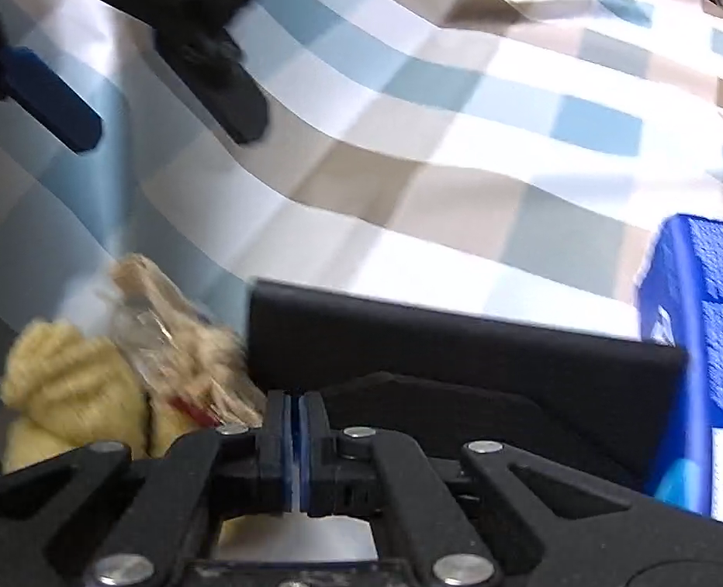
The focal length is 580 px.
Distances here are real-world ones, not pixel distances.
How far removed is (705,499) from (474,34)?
0.415 meters

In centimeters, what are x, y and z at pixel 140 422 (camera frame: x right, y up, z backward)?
(-7.1, -4.3, -17.6)

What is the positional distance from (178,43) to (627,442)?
0.196 meters

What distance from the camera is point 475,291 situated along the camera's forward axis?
10.96 inches

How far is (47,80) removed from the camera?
0.180m

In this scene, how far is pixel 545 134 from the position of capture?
359mm

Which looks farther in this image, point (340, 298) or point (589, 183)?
point (589, 183)

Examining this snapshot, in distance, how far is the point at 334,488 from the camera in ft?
0.309

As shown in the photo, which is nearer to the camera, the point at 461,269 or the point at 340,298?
the point at 340,298

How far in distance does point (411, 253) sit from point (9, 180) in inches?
8.15

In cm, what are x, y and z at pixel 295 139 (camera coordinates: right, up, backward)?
(-4.0, 9.6, -35.1)

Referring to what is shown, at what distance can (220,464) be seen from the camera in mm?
90

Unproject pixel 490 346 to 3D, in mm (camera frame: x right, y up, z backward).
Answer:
(45, -18, -196)

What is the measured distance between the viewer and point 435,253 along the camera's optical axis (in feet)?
0.969

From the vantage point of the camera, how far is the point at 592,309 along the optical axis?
0.882ft

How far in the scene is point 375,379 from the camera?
0.205m

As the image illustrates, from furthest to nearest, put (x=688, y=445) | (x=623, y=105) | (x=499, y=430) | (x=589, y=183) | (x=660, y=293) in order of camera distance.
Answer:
(x=623, y=105), (x=589, y=183), (x=660, y=293), (x=499, y=430), (x=688, y=445)

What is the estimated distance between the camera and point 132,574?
2.10 inches

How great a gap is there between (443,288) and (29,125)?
22.4 cm

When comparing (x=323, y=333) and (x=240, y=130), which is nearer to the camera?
(x=240, y=130)

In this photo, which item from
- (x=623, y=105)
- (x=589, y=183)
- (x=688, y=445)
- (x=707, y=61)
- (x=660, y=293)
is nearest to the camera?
(x=688, y=445)

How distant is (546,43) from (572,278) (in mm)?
259

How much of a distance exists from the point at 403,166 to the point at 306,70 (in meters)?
0.110
